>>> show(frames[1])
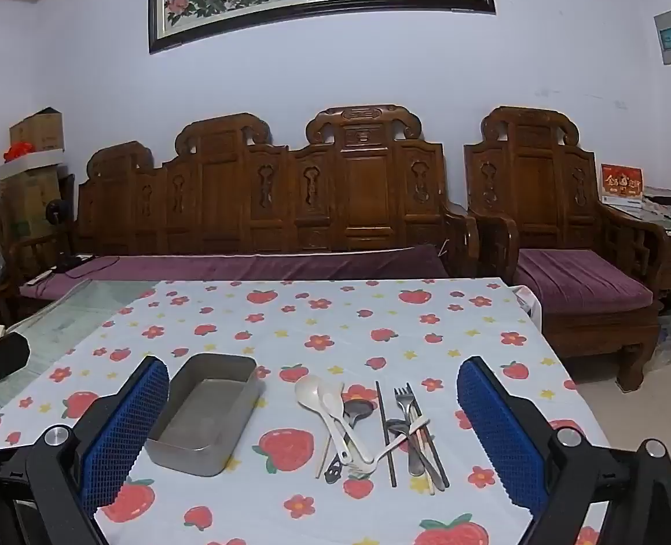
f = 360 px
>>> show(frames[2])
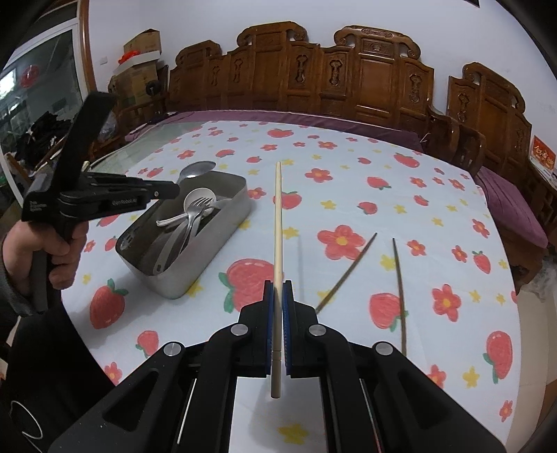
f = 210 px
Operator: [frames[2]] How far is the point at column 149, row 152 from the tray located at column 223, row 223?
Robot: 0.58 metres.
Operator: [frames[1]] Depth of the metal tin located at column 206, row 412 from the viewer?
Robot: 0.49 metres.
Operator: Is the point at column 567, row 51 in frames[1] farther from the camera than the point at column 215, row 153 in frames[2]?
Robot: Yes.
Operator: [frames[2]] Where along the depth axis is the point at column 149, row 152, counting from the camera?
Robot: 0.62 metres.
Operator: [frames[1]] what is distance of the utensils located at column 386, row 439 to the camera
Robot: 0.44 metres.
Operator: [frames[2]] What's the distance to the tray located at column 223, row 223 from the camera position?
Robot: 0.29 metres.
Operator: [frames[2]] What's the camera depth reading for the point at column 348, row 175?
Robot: 0.42 metres.
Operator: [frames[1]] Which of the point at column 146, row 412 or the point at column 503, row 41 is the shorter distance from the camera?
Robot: The point at column 146, row 412.
